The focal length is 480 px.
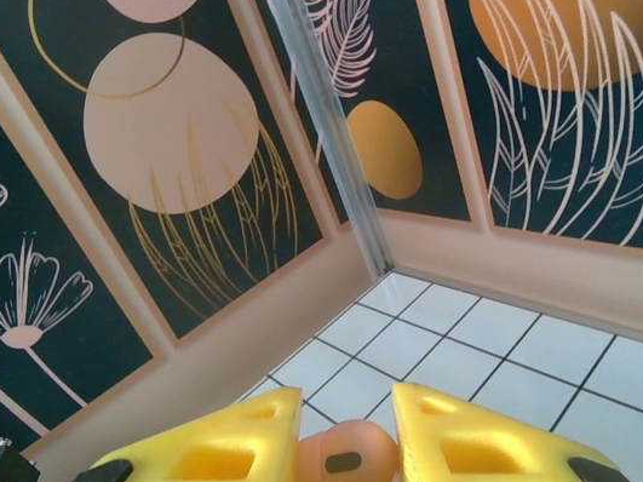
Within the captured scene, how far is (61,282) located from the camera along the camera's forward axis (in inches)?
25.20

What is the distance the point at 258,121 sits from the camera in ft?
2.536

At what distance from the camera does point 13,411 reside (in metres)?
0.629

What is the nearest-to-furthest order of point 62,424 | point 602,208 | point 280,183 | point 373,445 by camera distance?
point 373,445, point 602,208, point 62,424, point 280,183

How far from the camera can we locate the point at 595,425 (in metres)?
0.500

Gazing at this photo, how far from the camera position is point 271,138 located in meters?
0.793

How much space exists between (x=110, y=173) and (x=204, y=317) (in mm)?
261

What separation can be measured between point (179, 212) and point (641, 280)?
0.626 meters

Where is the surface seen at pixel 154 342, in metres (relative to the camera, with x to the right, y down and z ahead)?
(-0.250, 0.152, 0.726)

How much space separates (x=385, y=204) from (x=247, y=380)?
1.279ft

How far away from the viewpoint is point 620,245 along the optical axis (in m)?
0.560

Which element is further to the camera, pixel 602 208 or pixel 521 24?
pixel 602 208

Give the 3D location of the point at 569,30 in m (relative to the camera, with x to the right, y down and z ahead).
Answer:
(0.254, -0.215, 0.475)

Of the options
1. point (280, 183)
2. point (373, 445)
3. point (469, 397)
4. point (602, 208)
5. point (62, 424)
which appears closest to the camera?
point (373, 445)

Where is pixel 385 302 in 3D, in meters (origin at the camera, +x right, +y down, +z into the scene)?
(0.112, 0.106, 0.829)

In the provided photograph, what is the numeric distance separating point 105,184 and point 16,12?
0.728 feet

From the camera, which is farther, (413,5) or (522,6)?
(413,5)

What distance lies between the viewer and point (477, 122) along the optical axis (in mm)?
623

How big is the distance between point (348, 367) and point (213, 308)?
23.5 cm

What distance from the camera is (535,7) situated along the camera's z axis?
0.487 m

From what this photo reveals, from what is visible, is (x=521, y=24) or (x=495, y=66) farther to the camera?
(x=495, y=66)

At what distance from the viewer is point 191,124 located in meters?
0.711

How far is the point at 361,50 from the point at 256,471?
2.379 feet
